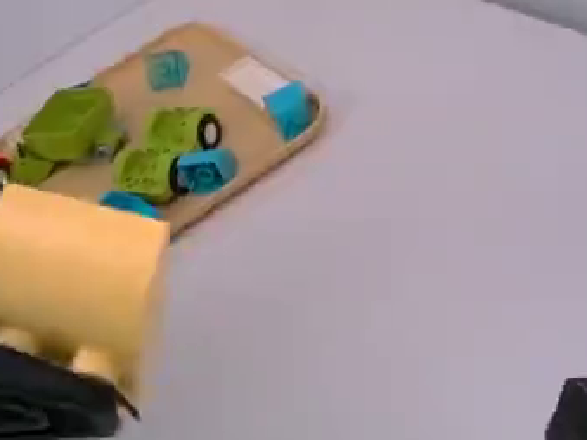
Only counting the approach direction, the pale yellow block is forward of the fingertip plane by 0.029 m.
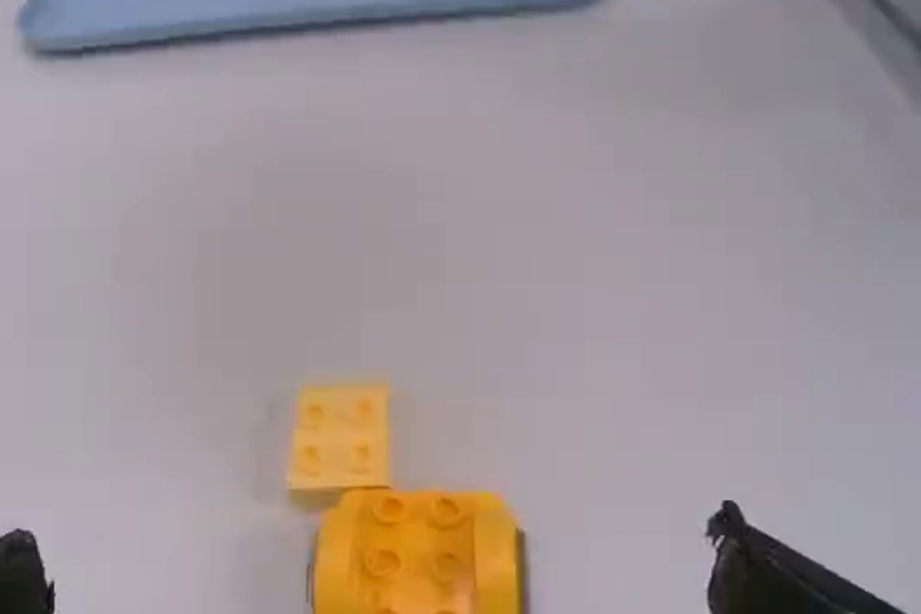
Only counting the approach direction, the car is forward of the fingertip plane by 0.070 m.
